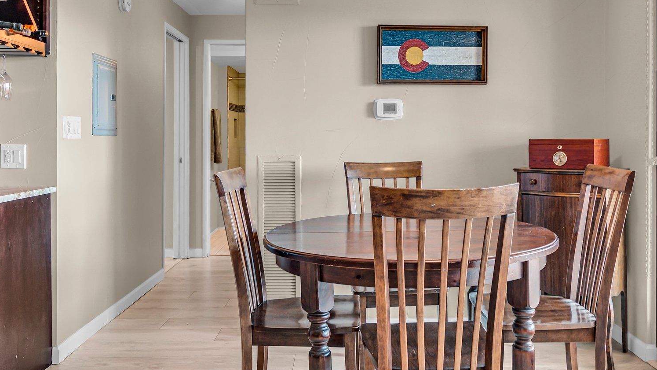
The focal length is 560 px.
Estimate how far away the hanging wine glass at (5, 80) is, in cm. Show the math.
Edges: (5, 55), (7, 99)
Real size ≈ 18.8 cm
Size in pixels = √((7 − 5)² + (99 − 55)²) = 44 px
Distance = focal length × real size / size in pixels = 560 × 18.8 / 44 = 239.3 cm
